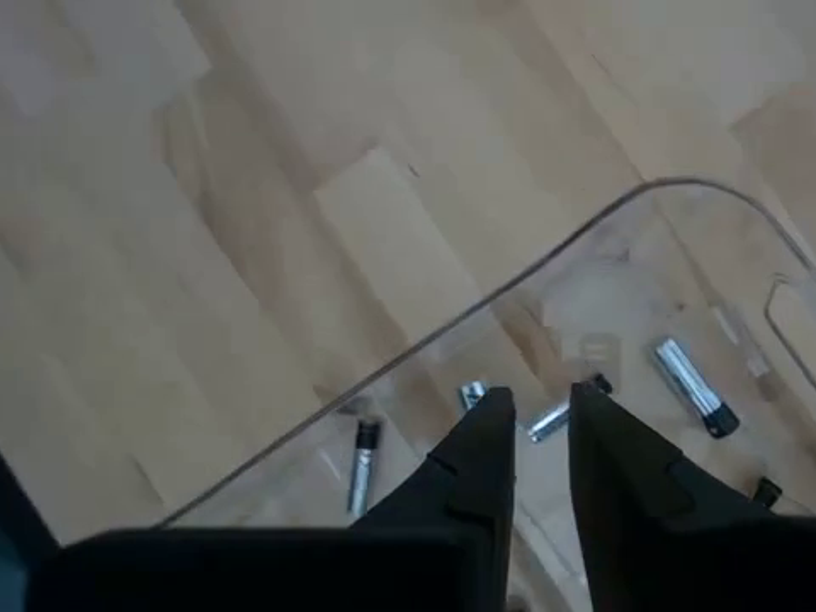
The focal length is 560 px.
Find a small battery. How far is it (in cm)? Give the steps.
Position in the image: (692, 390)
Endpoints: (657, 344), (729, 432)
Span in pixels = √((729 − 657)² + (432 − 344)²) = 114 px
Actual span ≈ 4.9 cm
Depth = focal length × actual span / span in pixels = 560 × 4.9 / 114 = 24.1 cm
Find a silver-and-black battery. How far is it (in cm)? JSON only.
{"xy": [368, 434], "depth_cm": 25.1}
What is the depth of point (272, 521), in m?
0.26
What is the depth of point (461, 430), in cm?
8.2
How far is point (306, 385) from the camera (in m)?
0.26
